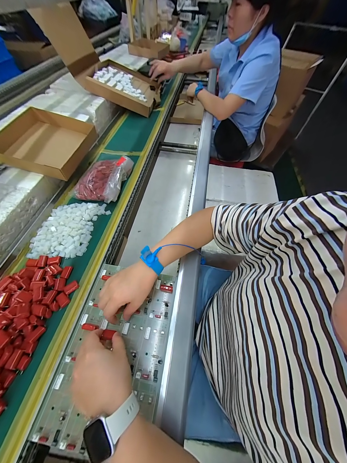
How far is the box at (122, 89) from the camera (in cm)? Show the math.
Edges: (91, 71), (159, 102)
Real size ≈ 36.9 cm
Size in pixels = √((159 - 91)² + (102 - 71)²) = 75 px
Focal length ≈ 160 px
Distance from the camera = focal length × real size / size in pixels = 160 × 36.9 / 75 = 78.7 cm
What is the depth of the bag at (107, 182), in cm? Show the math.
Edges: (74, 196), (133, 162)
Real size ≈ 21.2 cm
Size in pixels = √((133 - 74)² + (196 - 162)²) = 68 px
Distance from the camera = focal length × real size / size in pixels = 160 × 21.2 / 68 = 49.9 cm
